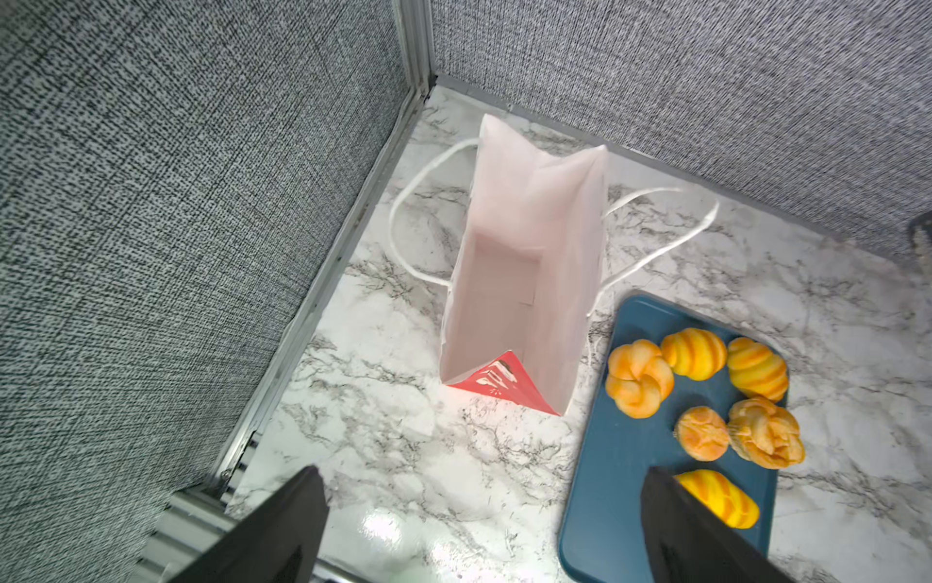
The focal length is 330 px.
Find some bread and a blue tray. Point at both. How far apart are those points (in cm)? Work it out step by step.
Bread: pixel (639, 381), depth ≈ 43.9 cm
Blue tray: pixel (603, 553), depth ≈ 42.4 cm
Difference across the image ≈ 21.4 cm
Depth difference = 43.9 - 42.4 = 1.5 cm
Total distance = √(difference across the image² + depth difference²) = √(21.4² + 1.5²) = 21.5 cm
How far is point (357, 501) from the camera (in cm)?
42.2
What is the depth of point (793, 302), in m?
0.530
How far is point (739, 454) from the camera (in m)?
0.451
